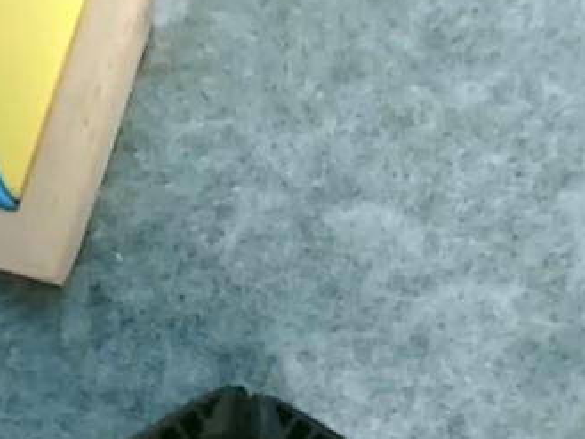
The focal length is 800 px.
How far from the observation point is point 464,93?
0.462 feet

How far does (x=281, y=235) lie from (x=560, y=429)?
0.056 meters

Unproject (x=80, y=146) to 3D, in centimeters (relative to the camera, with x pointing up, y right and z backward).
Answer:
(1.2, -3.4, -13.1)

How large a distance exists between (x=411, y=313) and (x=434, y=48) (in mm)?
47

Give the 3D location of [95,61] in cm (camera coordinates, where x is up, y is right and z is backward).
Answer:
(2.6, -3.2, -13.4)

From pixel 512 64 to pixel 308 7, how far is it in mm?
37

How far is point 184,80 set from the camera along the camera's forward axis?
14.1 centimetres

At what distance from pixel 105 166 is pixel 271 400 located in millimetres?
49

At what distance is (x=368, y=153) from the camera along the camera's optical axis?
0.454 ft

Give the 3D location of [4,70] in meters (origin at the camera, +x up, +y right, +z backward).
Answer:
(0.024, -0.046, -0.132)

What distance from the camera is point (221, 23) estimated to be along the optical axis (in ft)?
0.469

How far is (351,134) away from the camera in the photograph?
0.139 m

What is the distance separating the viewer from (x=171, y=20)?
14.3cm

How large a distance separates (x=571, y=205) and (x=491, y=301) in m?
0.022

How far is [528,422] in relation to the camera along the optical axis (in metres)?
0.129

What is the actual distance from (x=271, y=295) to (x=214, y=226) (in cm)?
1.5

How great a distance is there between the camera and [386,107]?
140mm

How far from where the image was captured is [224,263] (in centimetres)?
13.4
